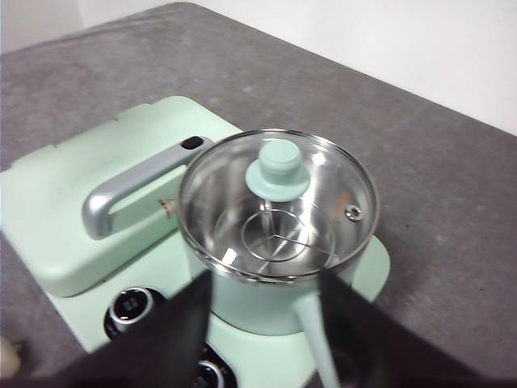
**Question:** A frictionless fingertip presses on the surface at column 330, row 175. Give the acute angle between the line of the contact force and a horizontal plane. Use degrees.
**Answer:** 23 deg

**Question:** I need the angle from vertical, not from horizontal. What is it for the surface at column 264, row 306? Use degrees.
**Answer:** 1 deg

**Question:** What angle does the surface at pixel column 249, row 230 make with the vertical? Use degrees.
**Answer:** 69 deg

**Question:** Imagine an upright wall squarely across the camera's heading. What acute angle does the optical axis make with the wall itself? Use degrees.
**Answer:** 44 deg

